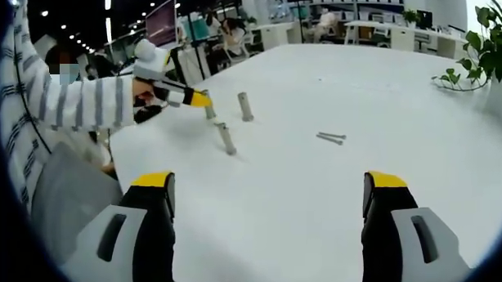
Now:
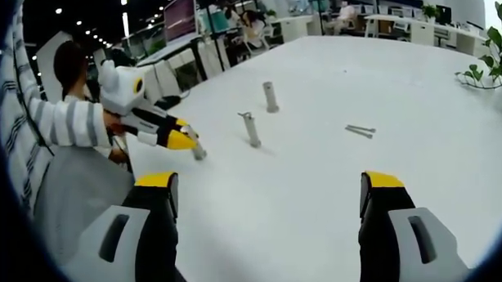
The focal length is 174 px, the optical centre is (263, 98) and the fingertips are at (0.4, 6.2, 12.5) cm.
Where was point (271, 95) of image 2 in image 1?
[246, 105]
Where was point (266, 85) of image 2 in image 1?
[240, 95]
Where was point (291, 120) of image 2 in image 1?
[265, 128]
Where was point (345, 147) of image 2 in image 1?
[318, 154]
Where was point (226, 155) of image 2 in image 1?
[202, 164]
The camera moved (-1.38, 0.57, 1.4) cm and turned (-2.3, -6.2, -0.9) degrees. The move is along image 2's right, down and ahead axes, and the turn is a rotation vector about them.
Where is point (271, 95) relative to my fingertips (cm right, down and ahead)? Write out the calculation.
In image 1: (246, 105)
Lens distortion: small
Corrected for the turn = (246, 105) rotated by (2.3, 6.2, 0.9) degrees = (265, 98)
Parallax in x = 265 - 271 = -6 px, too small to triangulate
Estimated depth ≈ 36.0 cm
Right of the camera = (x - centre x) · depth / focal length = (271 - 263) · 36.0 / 174 = 1.7 cm
Down from the camera = (y - centre y) · depth / focal length = (95 - 98) · 36.0 / 174 = -0.6 cm
From the fingertips = (right, down, depth) - fingertips = (1.7, -0.6, 36.0) - (0.4, 6.2, 12.5) = (1.3, -6.8, 23.5) cm
Would closing now pinch that exact spot? no
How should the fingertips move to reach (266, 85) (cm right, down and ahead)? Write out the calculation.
In image 1: (240, 95)
Lens distortion: small
Corrected for the turn = (240, 95) rotated by (2.3, 6.2, 0.9) degrees = (259, 88)
Parallax in x = 259 - 266 = -7 px, too small to triangulate
Estimated depth ≈ 34.9 cm
Right of the camera = (x - centre x) · depth / focal length = (266 - 263) · 34.9 / 174 = 0.6 cm
Down from the camera = (y - centre y) · depth / focal length = (85 - 98) · 34.9 / 174 = -2.6 cm
From the fingertips = (right, down, depth) - fingertips = (0.6, -2.6, 34.9) - (0.4, 6.2, 12.5) = (0.2, -8.8, 22.4) cm
Would closing now pinch that exact spot? no
